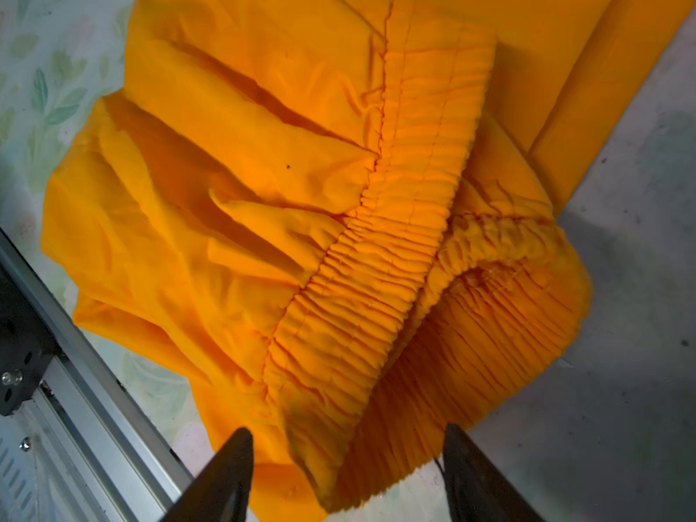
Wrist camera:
The 3D distance between the point at (615, 148) and the point at (189, 173) comes to 19.5 centimetres.
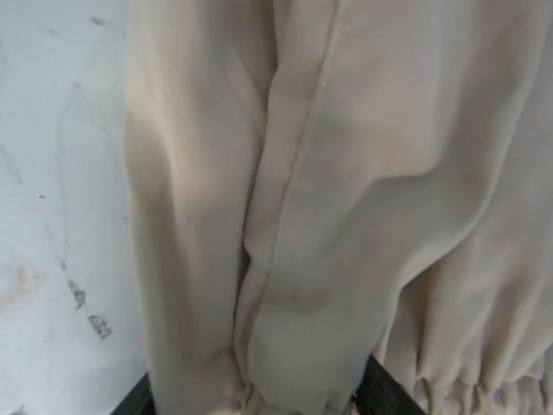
The 3D distance between the point at (26, 84) and the point at (321, 62) comes to 8.0 centimetres.
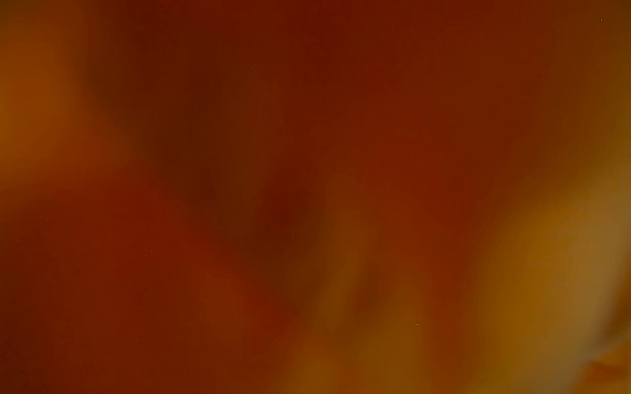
The 3D distance between the point at (457, 382) and the point at (441, 333) comes to 0.6 centimetres.
